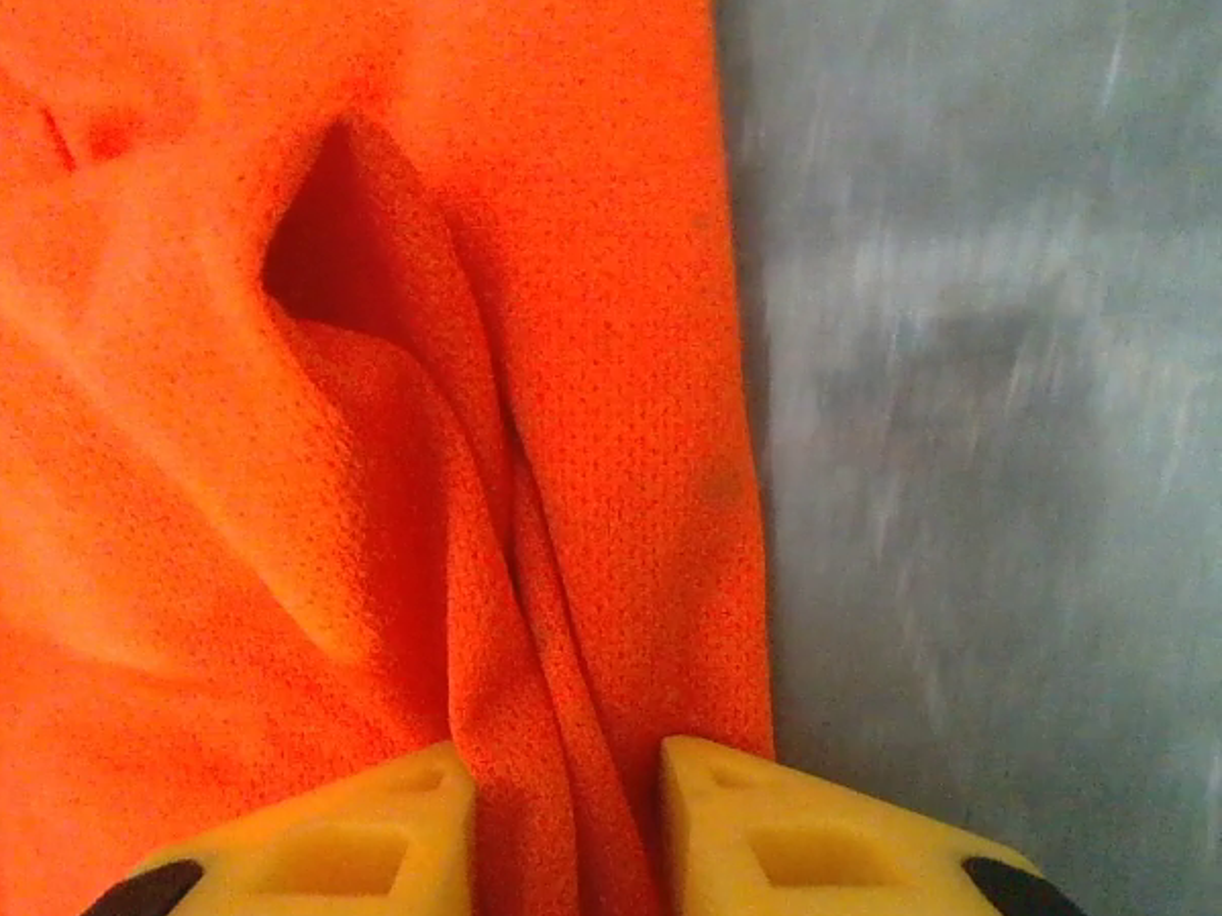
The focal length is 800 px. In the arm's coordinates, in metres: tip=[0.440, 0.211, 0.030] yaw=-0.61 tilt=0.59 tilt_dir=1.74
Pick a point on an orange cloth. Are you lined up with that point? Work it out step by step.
Orange cloth: at (335, 451)
Where the gripper would land: (580, 774)
Offset right in the image ≈ -0.013 m
Offset up in the image ≈ 0.038 m
Image right, in the arm's axes = (cos(yaw), sin(yaw)) = (cos(-0.61), sin(-0.61)) = (0.820, -0.573)
Image up, in the arm's axes = (-sin(yaw), cos(yaw)) = (0.573, 0.820)
Move = offset right · image right + offset up · image up = -0.013 · (0.820, -0.573) + 0.038 · (0.573, 0.820) = (0.011, 0.039) m
Target = tip + move = (0.440, 0.211) + (0.011, 0.039) = (0.451, 0.250) m
Distance to move = √(0.011² + 0.039²) = 0.041 m
Lined up (within 0.02 m)? 0.041 ≥ 0.02, so no
